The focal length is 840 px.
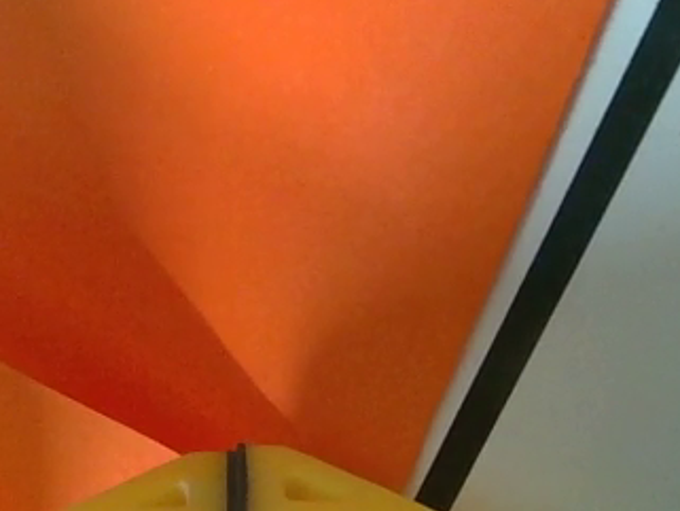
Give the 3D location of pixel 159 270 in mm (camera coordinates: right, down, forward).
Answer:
(-25, 2, 114)

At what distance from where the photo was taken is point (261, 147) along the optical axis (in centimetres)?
10.1

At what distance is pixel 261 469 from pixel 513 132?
42 millimetres

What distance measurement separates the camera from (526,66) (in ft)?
0.269

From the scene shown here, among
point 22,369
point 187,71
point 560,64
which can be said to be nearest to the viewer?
point 560,64

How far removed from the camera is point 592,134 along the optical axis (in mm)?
81

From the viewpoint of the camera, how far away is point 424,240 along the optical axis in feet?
0.301

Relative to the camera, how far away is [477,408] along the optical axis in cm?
9.3

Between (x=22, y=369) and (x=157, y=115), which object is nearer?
(x=157, y=115)

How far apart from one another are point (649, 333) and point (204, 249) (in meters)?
0.054

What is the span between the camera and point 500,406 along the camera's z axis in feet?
0.299

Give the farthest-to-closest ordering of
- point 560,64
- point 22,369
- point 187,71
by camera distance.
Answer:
point 22,369
point 187,71
point 560,64

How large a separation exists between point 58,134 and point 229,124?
3.4cm

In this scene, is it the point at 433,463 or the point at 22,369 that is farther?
the point at 22,369

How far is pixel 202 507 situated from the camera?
7.7 cm

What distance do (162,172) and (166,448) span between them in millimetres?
39

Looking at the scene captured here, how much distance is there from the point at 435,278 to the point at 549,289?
1.2 centimetres

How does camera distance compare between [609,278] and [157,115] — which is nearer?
[609,278]

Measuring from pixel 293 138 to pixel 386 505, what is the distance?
4.2cm

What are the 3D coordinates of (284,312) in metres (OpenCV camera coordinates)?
(-0.007, 0.007, 0.104)

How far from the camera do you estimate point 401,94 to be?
0.090m

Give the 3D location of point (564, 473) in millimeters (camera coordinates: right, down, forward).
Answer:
(22, 22, 89)

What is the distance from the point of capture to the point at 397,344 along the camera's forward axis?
96mm
